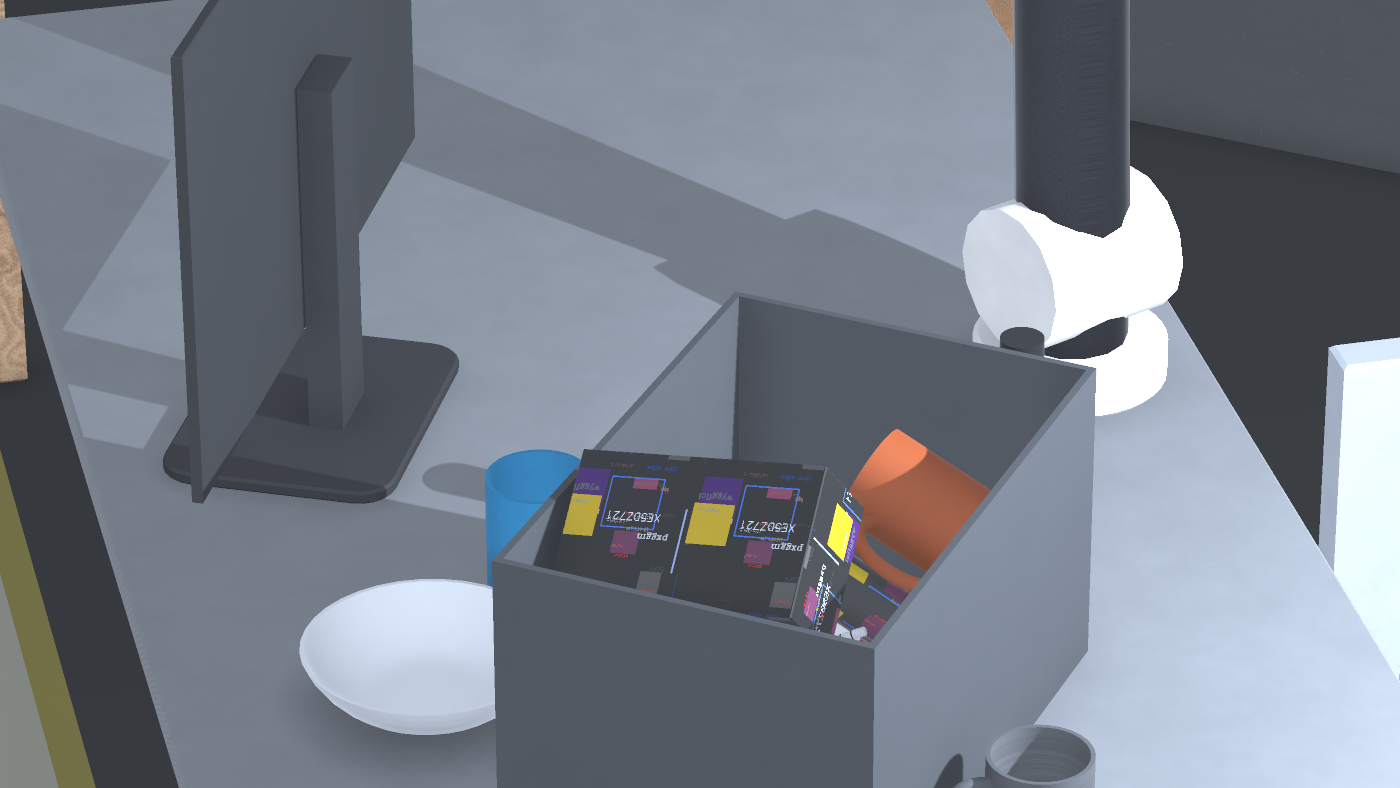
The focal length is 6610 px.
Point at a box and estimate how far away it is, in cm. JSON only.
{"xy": [715, 533], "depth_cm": 415.3}
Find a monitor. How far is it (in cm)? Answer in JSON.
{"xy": [286, 250], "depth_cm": 460.0}
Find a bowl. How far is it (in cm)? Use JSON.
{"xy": [407, 655], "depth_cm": 444.9}
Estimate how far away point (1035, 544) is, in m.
4.309
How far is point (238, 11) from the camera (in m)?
4.413
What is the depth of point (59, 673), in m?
3.776
